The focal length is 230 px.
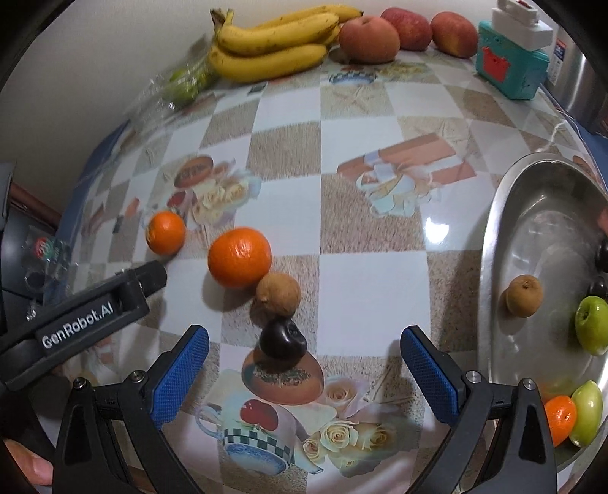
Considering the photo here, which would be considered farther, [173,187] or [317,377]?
[173,187]

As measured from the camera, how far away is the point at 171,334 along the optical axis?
0.158 metres

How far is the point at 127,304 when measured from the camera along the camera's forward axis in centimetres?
7.1

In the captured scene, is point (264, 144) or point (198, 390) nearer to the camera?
point (198, 390)

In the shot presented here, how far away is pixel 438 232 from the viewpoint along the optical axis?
128 millimetres

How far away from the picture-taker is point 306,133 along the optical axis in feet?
0.580

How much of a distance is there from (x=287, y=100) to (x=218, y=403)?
27.6 centimetres

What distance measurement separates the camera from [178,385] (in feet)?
0.238

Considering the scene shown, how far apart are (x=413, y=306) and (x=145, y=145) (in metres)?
0.395

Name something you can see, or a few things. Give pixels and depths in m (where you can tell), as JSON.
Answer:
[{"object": "glossy checked cloth", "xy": [365, 266], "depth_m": 0.135}, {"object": "brown round fruit", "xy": [278, 293], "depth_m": 0.122}, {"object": "small mandarin", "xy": [561, 418]}, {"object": "dark purple plum-like fruit", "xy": [284, 339], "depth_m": 0.116}, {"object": "large round steel bowl", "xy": [494, 247], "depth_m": 0.087}]

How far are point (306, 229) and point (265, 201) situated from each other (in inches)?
1.63

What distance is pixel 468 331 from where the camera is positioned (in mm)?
106

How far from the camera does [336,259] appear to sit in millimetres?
141

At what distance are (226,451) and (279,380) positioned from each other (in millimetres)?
75

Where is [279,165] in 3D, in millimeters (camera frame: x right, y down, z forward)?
(-19, -77, 175)

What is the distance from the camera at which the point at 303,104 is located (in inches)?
7.48

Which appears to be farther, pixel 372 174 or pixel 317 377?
pixel 372 174

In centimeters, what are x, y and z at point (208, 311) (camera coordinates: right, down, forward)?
(-6.8, 3.6, 15.5)
